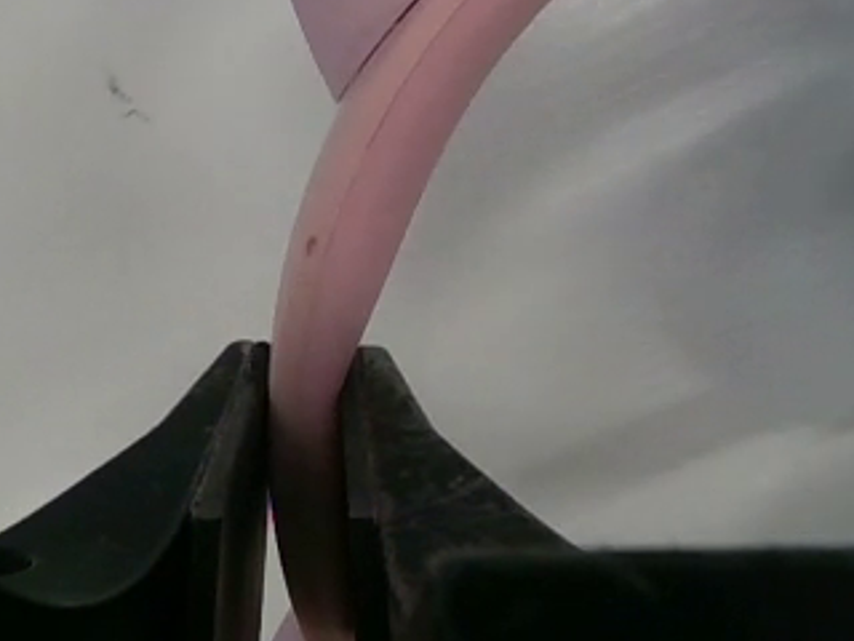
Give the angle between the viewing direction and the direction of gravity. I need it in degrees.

16°

